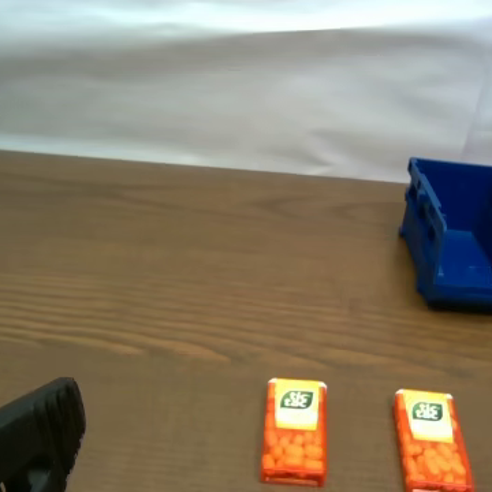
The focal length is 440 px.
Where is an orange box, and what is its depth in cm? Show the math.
Position in the image: (294, 431)
Edge pixels: (264, 430), (326, 434)
Size in the image = sqrt((326 - 264)^2 + (434 - 430)^2) = 62 px
True size ≈ 3.6 cm
Depth = focal length * true size / size in the image = 440 * 3.6 / 62 = 25.5 cm
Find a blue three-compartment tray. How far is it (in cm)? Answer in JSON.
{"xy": [485, 217], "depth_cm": 46.6}
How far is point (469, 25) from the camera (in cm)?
49.5
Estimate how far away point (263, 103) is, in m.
0.556
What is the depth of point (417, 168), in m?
0.433
